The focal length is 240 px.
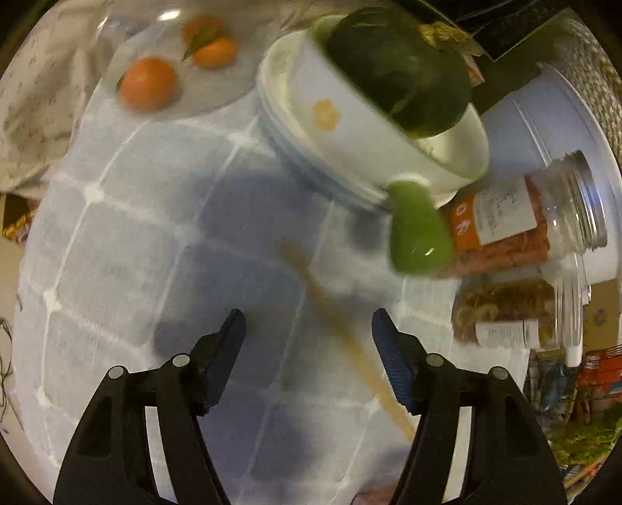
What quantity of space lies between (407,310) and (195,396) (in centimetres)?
15.4

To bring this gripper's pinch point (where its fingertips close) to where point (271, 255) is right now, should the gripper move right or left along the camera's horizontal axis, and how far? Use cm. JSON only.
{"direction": "left", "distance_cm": 2.3}

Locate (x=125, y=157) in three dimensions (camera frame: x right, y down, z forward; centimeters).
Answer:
(-12.2, -6.3, 11.2)

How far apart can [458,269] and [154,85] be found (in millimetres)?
258

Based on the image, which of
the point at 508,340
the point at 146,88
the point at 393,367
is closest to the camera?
the point at 393,367

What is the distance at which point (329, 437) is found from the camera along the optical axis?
12.6 centimetres

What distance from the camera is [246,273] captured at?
0.13 meters

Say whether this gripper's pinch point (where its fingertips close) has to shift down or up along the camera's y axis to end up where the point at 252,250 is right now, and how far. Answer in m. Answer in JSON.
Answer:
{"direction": "up", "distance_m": 0.037}

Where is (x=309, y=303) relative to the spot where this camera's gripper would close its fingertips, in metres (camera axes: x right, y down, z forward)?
(-0.001, -0.005, 0.010)

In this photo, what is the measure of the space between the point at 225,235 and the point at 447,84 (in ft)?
0.53

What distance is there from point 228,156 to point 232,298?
90 millimetres

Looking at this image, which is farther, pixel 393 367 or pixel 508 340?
pixel 508 340

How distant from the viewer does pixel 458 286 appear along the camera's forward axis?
196 millimetres

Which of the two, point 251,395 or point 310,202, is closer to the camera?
point 251,395

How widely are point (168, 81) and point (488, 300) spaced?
0.29m

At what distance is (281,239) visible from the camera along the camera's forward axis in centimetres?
14.2

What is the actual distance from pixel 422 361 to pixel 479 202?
0.369 ft

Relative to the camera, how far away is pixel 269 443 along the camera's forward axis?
11.1 cm

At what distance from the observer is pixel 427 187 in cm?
11.4

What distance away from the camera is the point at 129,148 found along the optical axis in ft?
0.38

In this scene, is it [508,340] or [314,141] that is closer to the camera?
[314,141]

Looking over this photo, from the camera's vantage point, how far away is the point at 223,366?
0.272 ft

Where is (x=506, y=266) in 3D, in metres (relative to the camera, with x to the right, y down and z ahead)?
(0.132, 0.008, 0.122)

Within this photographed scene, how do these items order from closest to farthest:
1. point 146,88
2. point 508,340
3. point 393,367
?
point 393,367, point 146,88, point 508,340

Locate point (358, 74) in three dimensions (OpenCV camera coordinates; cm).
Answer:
(2.5, -9.5, 9.9)

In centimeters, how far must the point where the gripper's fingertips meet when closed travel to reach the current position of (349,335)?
3.4

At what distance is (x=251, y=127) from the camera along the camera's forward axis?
5.92 inches
